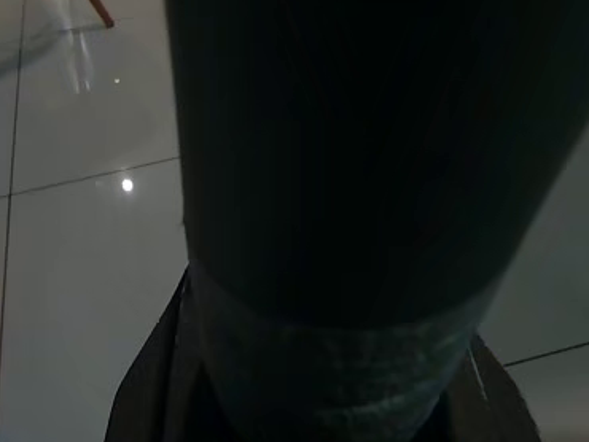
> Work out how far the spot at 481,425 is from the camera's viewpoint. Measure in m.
0.068 metres
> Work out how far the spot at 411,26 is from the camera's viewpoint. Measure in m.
0.043 metres
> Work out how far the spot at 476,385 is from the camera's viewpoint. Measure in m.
0.073 metres
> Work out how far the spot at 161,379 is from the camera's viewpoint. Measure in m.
0.070 metres
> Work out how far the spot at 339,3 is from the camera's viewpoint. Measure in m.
0.042 metres
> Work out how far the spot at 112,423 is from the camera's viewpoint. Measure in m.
0.069 metres
